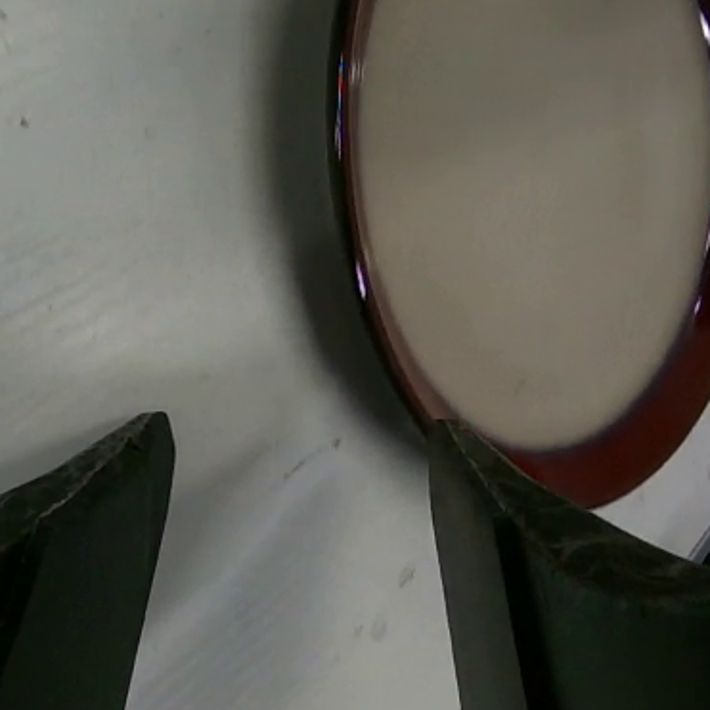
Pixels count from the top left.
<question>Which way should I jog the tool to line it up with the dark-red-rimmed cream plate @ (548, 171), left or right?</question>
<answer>Right, as far as I can tell.</answer>
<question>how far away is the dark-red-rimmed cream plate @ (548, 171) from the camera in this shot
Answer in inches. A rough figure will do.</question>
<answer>Somewhere near 9 inches.</answer>
